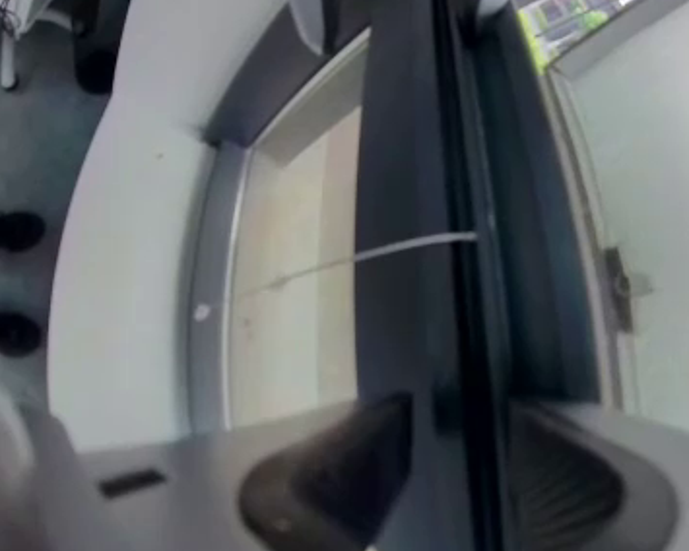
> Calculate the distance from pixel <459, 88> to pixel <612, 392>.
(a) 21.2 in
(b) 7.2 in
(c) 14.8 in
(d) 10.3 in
c
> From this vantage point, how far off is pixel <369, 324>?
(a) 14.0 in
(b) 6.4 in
b
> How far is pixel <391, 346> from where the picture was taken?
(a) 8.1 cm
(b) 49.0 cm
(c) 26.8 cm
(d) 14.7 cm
d
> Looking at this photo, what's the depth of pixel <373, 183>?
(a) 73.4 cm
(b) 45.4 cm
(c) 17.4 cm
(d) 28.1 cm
c
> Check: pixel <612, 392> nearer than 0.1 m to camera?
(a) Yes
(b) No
b
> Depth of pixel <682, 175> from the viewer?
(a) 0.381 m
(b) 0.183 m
b
